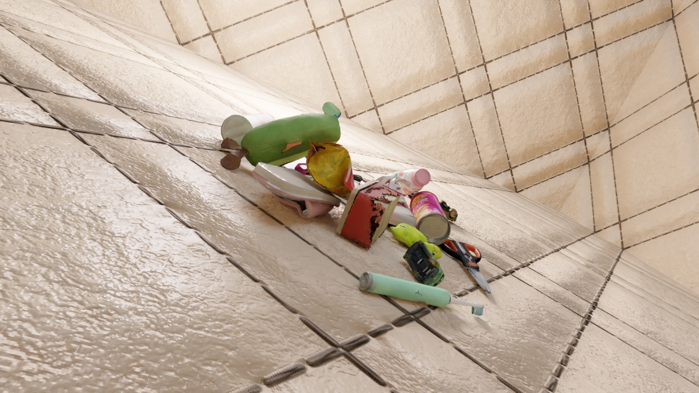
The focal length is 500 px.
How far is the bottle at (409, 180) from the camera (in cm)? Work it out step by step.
Opposite edges: (388, 186), (430, 177)
True size parallel to the image plane ≈ 10.5 cm
Apparent size = sqrt((430 - 388)^2 + (186 - 177)^2) = 43 px
Depth = focal length * true size / apparent size = 500 * 10.5 / 43 = 122.1 cm
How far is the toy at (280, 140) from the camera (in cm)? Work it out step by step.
Opposite edges: (221, 145), (340, 129)
True size parallel to the image plane ≈ 23.1 cm
Apparent size = sqrt((340 - 221)^2 + (145 - 129)^2) = 120 px
Depth = focal length * true size / apparent size = 500 * 23.1 / 120 = 96.2 cm
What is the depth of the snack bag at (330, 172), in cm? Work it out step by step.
Opposite edges: (336, 143), (336, 195)
True size parallel to the image plane ≈ 9.4 cm
Apparent size = 195 - 143 = 52 px
Depth = focal length * true size / apparent size = 500 * 9.4 / 52 = 90.4 cm
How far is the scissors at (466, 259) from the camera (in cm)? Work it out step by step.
Opposite edges: (440, 244), (490, 293)
True size parallel to the image plane ≈ 13.7 cm
Apparent size = sqrt((490 - 440)^2 + (293 - 244)^2) = 70 px
Depth = focal length * true size / apparent size = 500 * 13.7 / 70 = 97.9 cm
